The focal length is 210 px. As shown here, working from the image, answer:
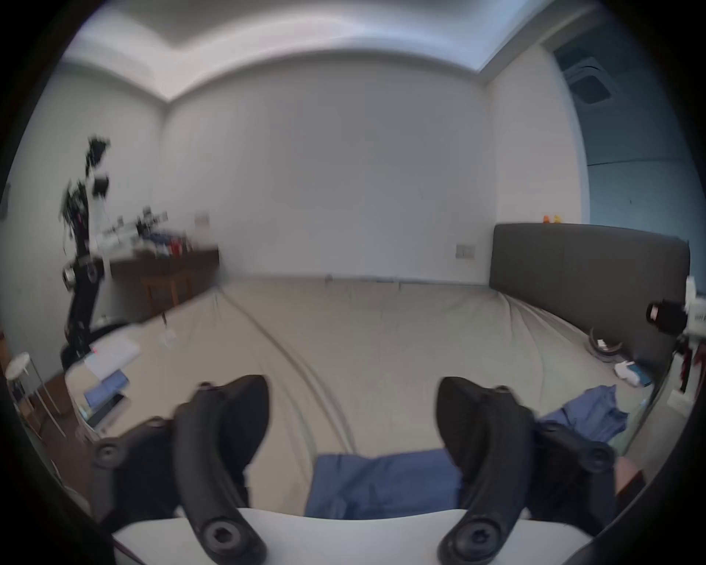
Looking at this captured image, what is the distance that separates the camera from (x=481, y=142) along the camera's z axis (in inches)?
48.69

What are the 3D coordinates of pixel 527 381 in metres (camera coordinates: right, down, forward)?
(0.483, 0.272, 0.408)

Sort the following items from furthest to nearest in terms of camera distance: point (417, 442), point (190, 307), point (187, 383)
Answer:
point (190, 307)
point (187, 383)
point (417, 442)

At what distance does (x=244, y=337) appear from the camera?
63.6cm

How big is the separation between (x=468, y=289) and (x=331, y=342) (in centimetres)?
115.8

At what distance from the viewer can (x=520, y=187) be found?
1.061 meters

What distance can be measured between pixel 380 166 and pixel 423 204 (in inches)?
16.29

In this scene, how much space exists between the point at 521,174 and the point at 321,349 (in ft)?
5.420

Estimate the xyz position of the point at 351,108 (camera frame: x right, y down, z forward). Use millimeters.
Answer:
(-16, -1326, 1230)

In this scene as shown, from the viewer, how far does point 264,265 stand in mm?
1537

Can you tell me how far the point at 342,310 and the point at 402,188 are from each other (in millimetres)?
997

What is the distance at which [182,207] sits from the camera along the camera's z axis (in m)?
1.421

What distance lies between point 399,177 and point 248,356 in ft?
4.674

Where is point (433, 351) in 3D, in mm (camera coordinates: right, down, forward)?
(255, 215, 612)

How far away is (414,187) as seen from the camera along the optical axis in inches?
53.95

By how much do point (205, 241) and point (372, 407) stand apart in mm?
1835

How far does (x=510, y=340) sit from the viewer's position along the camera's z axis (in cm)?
63.8

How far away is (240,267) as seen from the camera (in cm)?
154.6

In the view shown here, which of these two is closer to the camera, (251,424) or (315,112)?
(251,424)

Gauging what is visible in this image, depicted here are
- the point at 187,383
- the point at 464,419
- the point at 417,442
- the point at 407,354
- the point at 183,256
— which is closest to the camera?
the point at 464,419

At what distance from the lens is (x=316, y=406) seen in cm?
38.8

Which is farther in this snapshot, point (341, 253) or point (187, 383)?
point (341, 253)

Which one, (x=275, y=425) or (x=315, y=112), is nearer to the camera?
(x=275, y=425)
